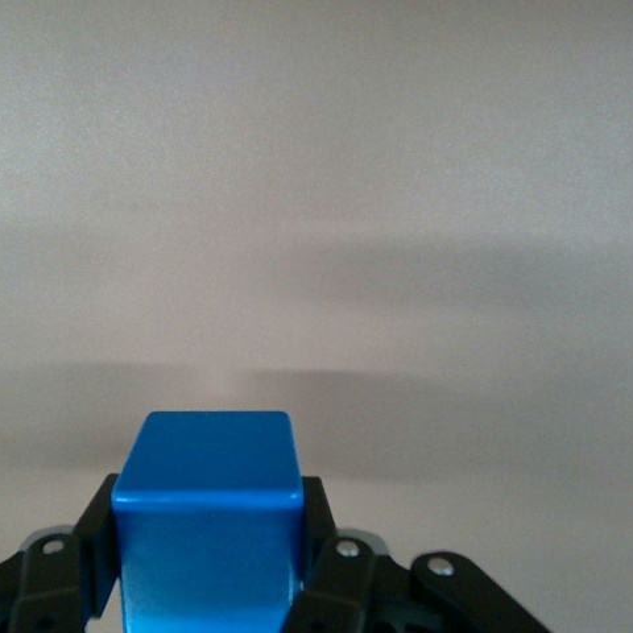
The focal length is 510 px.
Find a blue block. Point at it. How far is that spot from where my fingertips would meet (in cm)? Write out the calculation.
Where the fingertips would meet: at (217, 504), depth ≈ 16.4 cm
Blue block: at (207, 529), depth ≈ 13.5 cm
Forward = object depth - fingertip depth = 13.5 - 16.4 = -2.9 cm
Right of the fingertips ≈ -0.1 cm
Down from the fingertips ≈ -0.4 cm
Straight-line distance = √(forward² + right² + down²) = √((-2.9)² + (-0.1)² + (-0.4)²) = 2.9 cm
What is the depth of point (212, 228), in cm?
24.6
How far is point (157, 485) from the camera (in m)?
0.13
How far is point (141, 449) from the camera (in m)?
0.15
